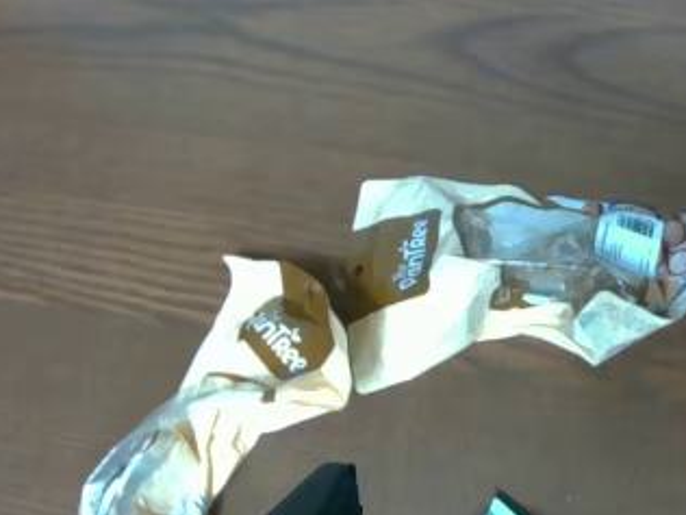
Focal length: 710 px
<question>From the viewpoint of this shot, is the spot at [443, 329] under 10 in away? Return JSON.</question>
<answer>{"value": false}</answer>
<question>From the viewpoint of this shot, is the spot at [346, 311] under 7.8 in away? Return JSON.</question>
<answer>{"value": false}</answer>
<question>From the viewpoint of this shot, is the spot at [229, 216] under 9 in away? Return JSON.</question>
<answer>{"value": false}</answer>
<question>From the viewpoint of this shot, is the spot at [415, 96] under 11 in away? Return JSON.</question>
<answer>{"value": false}</answer>
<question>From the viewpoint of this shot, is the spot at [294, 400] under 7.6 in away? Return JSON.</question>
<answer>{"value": false}</answer>
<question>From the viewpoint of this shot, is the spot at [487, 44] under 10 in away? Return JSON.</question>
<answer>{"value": false}</answer>
